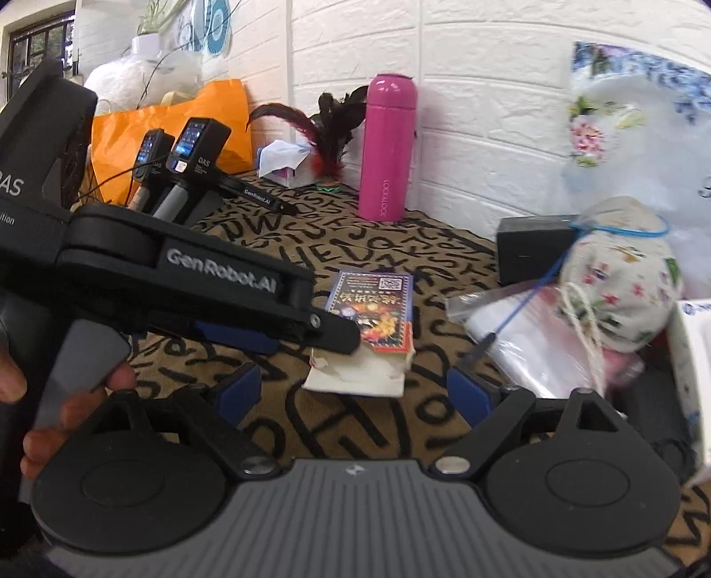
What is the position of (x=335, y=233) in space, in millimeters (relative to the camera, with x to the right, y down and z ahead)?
(-23, -62, 364)

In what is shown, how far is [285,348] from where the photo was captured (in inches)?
8.61

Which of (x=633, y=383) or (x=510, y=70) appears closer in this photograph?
(x=633, y=383)

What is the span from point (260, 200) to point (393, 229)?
0.541 feet

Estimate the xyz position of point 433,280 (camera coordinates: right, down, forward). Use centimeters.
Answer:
(6.7, -0.8, 28.3)

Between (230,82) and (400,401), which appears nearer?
(400,401)

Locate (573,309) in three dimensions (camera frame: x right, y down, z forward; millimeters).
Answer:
(120, 11, 155)

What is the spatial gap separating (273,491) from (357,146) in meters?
0.502

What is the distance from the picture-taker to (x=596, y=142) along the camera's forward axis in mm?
237

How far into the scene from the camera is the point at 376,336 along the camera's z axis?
0.654 feet

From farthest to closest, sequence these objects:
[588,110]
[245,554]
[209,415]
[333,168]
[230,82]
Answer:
[230,82], [333,168], [588,110], [209,415], [245,554]

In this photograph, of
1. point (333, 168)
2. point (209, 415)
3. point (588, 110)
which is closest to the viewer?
point (209, 415)

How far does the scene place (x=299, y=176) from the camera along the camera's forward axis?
0.524 meters

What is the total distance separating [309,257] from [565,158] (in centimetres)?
29.2

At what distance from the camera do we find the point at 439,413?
0.567 feet

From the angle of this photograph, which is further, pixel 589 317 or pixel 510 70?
pixel 510 70

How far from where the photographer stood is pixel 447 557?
0.034 m

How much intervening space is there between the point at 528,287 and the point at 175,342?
270mm

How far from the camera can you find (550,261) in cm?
23.3

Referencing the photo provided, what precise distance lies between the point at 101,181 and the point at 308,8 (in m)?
0.564

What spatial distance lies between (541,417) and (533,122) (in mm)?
336

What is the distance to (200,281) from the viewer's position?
94mm

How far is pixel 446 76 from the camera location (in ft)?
1.131
